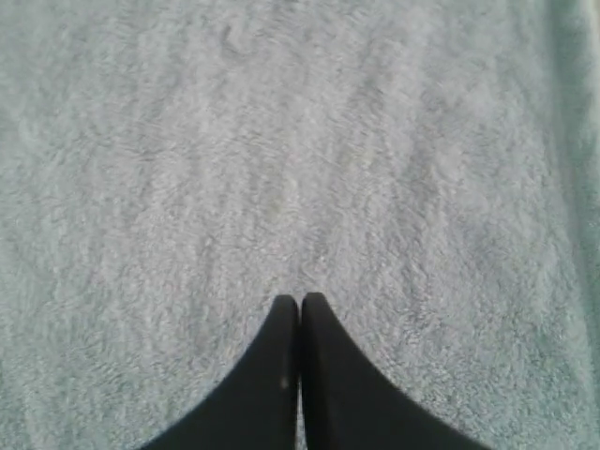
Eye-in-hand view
Question: Is pixel [163, 395] farther from the camera than pixel [311, 325]?
Answer: Yes.

Question: How far away does pixel [16, 42] sit from the point where this was shot?
Answer: About 0.219 m.

Question: camera to pixel [22, 37] distance pls
Answer: About 0.220 m.

Question: Work out how far pixel [264, 307] is from the camera's viewpoint.
Answer: About 0.209 m.

Question: Distance from pixel [264, 307] to pixel [16, 42]?
Answer: About 0.171 m.

Question: So how far is pixel [163, 395] from pixel [77, 191]?
Answer: About 0.101 m.

Question: Is pixel [283, 26] out past 0.5 m from the camera?
Answer: No.

Question: What's the depth of pixel [77, 191] in this frame?
Answer: About 0.215 m.

